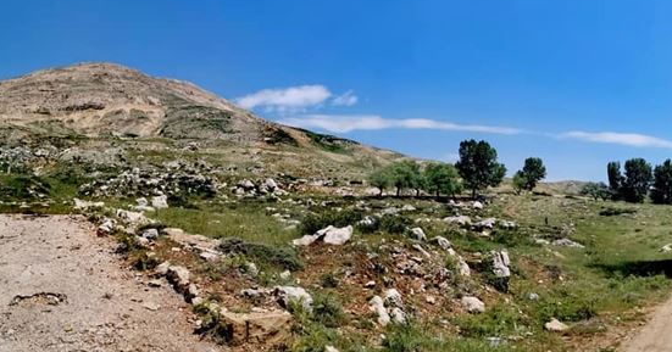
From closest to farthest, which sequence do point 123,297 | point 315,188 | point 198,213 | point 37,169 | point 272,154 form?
point 123,297, point 198,213, point 37,169, point 315,188, point 272,154

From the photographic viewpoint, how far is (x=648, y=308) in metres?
17.4

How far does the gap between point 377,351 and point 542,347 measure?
200 inches

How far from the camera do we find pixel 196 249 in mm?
16435

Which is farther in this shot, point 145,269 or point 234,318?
point 145,269

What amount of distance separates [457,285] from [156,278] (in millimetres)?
10115

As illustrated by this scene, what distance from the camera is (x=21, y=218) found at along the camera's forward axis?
19.7 metres

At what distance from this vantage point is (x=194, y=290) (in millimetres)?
13439

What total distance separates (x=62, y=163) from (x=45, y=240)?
38624 mm

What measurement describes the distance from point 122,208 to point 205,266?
1170 cm

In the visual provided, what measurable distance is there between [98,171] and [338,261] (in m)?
38.2

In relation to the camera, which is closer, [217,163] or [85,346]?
[85,346]

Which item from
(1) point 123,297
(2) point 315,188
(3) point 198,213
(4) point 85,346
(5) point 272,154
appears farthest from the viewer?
(5) point 272,154

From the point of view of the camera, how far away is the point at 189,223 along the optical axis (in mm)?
23387

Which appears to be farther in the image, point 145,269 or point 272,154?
point 272,154

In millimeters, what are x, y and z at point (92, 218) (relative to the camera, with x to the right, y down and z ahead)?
(-9193, 1636, 19648)

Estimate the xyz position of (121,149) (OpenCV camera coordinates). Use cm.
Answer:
(-2504, -308, 6104)

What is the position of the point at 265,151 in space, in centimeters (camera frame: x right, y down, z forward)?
(-1025, -351, 7519)

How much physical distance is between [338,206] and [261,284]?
84.9ft

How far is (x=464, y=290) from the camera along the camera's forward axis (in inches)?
702

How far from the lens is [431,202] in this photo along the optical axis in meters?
53.5

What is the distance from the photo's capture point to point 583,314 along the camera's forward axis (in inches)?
661

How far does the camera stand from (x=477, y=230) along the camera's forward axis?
31.1 meters
